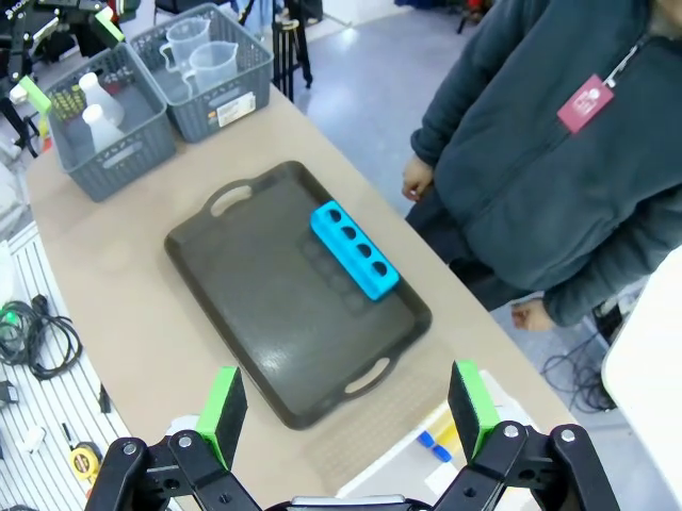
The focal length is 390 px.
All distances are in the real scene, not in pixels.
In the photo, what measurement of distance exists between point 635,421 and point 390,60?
7.473 feet

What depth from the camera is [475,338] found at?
2.037 feet

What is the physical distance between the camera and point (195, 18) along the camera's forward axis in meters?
0.717

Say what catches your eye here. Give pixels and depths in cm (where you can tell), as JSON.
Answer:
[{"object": "rack", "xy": [353, 248], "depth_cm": 59.5}, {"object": "flasks", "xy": [96, 111], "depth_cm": 56.3}, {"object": "beakers", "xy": [199, 52]}]

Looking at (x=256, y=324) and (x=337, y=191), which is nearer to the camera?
(x=256, y=324)

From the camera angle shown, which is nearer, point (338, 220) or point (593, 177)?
point (593, 177)

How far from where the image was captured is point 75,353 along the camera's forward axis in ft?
2.158

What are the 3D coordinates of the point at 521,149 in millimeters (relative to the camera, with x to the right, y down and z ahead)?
(276, -173, 536)

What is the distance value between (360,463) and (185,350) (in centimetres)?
32.3

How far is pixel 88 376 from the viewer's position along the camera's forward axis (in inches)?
25.54

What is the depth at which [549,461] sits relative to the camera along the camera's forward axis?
3.27 inches

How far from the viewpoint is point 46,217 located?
62.9 cm

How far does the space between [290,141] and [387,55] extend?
6.077 ft

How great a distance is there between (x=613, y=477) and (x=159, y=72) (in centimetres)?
236.3

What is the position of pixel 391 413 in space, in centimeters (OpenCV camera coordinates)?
(7.6, 23.4, 56.4)

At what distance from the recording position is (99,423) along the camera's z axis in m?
0.618

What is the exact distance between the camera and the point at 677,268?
0.741 metres

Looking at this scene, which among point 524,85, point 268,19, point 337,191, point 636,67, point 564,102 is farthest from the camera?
point 268,19
